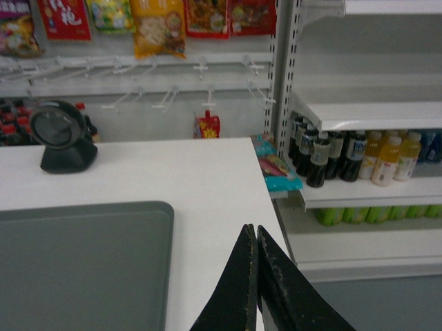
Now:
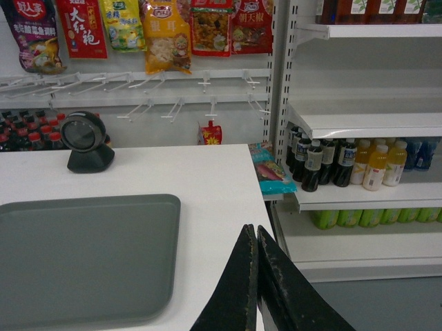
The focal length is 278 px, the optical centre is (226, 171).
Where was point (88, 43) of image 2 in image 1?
[68, 22]
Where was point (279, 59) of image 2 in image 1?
[282, 42]
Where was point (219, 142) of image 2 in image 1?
[217, 134]
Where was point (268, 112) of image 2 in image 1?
[271, 101]
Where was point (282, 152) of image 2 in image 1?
[285, 144]
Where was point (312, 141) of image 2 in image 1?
[320, 133]
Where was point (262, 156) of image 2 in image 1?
[263, 149]
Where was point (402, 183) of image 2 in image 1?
[414, 178]
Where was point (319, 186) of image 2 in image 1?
[325, 181]
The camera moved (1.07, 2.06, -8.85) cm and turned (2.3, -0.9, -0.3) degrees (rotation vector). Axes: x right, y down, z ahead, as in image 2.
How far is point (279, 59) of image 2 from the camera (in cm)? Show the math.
Match in image 1: (282, 42)
Lens distortion: small
Corrected for the turn = (282, 42) rotated by (-2.3, 0.9, 0.3) degrees = (286, 55)
Parallax in x = 286 - 279 = 7 px, too small to triangulate
Depth ~ 109.6 cm
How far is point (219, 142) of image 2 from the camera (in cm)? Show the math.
Match in image 1: (217, 134)
Lens distortion: small
Corrected for the turn = (217, 134) rotated by (-2.3, 0.9, 0.3) degrees = (222, 145)
Parallax in x = 222 - 219 = 3 px, too small to triangulate
Depth ~ 118.3 cm
